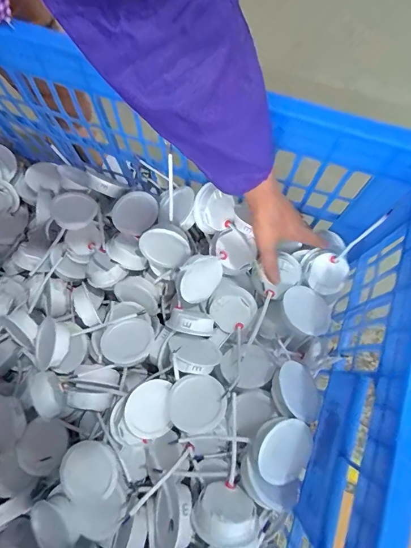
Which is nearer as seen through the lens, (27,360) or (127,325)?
(127,325)

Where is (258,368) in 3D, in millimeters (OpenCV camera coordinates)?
(71, 127, 444)

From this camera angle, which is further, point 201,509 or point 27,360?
point 27,360

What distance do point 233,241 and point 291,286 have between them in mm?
105

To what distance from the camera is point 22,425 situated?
442 millimetres

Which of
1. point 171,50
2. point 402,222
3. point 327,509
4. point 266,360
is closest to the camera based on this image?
point 171,50

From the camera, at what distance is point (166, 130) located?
0.282m

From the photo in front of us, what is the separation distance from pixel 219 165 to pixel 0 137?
526 mm

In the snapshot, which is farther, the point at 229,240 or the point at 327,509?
the point at 229,240

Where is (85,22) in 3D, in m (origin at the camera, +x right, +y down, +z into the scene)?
(-0.078, -0.163, 0.214)

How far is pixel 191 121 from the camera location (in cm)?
26.9

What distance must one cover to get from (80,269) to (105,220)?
9.2cm

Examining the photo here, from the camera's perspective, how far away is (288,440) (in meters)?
0.368

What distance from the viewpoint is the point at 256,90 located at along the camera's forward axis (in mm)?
284

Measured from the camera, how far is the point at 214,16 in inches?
9.13

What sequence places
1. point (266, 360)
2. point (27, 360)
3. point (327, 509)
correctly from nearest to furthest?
point (327, 509), point (266, 360), point (27, 360)

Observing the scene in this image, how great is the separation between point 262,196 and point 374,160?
0.390ft

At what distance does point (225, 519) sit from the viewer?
33.3 cm

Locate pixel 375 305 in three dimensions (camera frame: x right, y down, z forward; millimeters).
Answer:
(192, 36, 374)

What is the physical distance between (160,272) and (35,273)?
214 mm

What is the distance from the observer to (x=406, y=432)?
25.7cm

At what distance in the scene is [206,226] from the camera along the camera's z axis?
1.549 ft

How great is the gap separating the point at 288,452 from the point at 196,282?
9.26 inches
